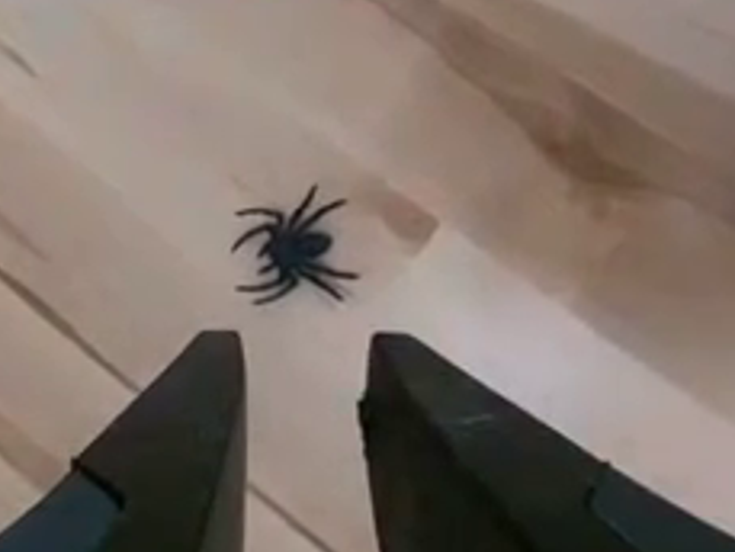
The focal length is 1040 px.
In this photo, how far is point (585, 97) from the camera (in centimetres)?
24.2

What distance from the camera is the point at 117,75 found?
27.3 cm

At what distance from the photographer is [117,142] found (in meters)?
0.28

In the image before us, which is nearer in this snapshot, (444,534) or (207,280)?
(444,534)

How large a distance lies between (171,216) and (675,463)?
13.5 centimetres

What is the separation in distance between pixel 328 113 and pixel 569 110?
5.7 cm

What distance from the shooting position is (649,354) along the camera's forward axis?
245mm

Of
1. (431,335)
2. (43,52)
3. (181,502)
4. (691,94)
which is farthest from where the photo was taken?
(43,52)

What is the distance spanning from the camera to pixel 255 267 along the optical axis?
26.8 centimetres

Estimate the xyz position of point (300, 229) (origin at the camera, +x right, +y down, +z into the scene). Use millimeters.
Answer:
(-17, -12, 264)

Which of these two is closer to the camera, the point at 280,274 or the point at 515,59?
the point at 515,59

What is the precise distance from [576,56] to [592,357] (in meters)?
0.07

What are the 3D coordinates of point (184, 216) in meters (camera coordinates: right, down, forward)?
(-0.048, -0.016, 0.272)

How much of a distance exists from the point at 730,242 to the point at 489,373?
61 mm

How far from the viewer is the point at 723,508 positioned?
24.4cm

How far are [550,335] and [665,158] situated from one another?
0.05 metres

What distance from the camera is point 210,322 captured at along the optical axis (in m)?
0.27

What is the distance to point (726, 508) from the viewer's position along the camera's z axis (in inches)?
9.62

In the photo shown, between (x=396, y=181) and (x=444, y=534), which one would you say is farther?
(x=396, y=181)

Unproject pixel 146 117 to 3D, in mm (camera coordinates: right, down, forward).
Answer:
(-59, -42, 272)

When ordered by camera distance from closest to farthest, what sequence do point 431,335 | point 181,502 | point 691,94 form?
1. point 181,502
2. point 691,94
3. point 431,335

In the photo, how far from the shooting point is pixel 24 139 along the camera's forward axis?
0.930ft

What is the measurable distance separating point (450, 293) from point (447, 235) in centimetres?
1.4
